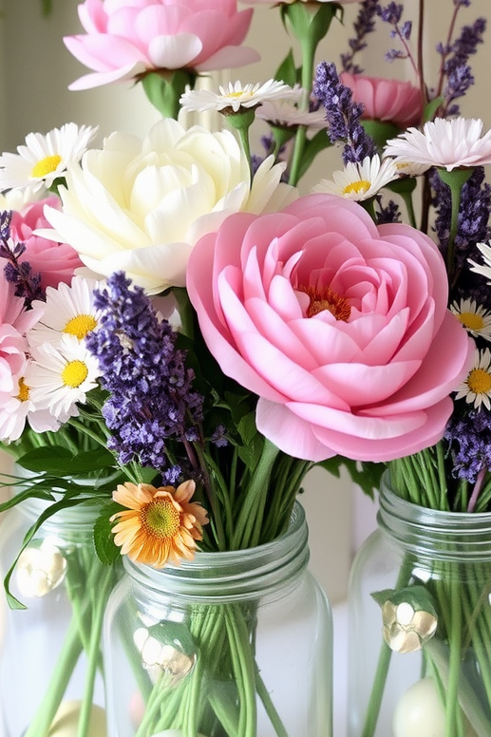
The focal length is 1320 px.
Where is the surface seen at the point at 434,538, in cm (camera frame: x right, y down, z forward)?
(9, 8, 64)

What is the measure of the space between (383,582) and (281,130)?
232 millimetres

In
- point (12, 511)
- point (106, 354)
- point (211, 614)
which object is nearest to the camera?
point (106, 354)

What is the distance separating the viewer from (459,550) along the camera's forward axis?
2.09 ft

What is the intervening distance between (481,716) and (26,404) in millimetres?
279

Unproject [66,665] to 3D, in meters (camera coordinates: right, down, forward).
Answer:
(-0.10, 0.16, 0.73)

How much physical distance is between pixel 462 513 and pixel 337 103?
0.20 meters

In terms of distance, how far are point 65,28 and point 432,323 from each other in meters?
0.59

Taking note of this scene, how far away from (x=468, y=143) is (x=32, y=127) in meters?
0.61

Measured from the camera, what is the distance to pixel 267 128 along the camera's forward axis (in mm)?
849

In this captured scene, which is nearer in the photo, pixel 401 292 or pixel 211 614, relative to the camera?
pixel 401 292

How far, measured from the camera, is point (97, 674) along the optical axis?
758 millimetres

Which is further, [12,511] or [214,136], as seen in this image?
[12,511]

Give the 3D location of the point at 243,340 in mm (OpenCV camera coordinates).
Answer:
(-1, -11, 496)

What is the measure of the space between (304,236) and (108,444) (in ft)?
0.38

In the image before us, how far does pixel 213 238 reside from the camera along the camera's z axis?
52 cm

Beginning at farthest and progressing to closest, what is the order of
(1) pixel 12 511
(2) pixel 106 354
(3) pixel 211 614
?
(1) pixel 12 511
(3) pixel 211 614
(2) pixel 106 354

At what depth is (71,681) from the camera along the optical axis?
755mm

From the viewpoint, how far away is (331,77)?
0.57m

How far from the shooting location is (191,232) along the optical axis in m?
0.52

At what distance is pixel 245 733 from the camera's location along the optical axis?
62 centimetres

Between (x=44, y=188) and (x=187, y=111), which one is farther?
(x=187, y=111)

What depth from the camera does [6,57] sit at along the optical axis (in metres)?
1.11
